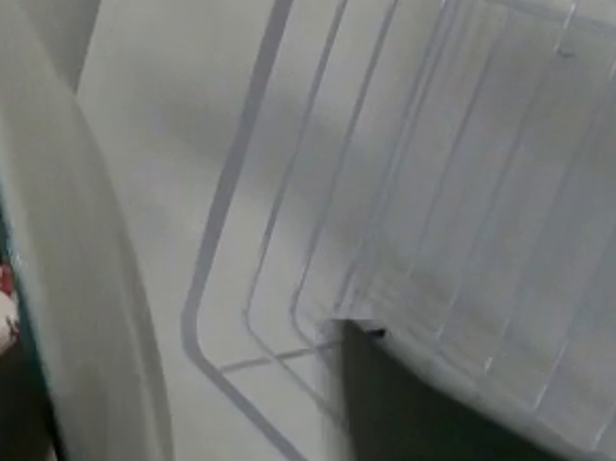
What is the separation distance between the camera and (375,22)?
19.23 inches

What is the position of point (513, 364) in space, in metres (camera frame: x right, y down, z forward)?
(0.098, 0.065, 0.418)

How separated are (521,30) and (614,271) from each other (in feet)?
0.410

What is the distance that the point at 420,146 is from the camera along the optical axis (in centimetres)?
46.3

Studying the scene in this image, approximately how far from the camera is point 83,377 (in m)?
0.109

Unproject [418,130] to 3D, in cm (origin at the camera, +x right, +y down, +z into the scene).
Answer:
(5.9, -5.5, 46.4)

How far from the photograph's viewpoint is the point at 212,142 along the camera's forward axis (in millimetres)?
607

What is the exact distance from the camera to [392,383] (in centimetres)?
11.0

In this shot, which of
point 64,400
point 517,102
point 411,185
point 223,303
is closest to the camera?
point 64,400

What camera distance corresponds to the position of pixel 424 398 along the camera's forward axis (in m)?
0.105

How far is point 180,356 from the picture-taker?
24.85 inches

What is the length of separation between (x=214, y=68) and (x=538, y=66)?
0.886 feet

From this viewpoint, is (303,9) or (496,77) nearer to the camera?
(496,77)

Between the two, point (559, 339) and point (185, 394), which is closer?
point (559, 339)

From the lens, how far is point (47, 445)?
109 millimetres

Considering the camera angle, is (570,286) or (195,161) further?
(195,161)

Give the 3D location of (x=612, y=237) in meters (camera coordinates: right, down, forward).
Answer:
(0.133, 0.003, 0.382)

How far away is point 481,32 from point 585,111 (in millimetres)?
74

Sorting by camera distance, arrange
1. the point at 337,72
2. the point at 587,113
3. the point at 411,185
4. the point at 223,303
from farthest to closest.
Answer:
the point at 223,303 → the point at 337,72 → the point at 411,185 → the point at 587,113

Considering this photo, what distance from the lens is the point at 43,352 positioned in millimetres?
103

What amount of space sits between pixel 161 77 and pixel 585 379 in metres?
0.412

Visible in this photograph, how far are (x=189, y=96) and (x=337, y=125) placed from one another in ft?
0.550
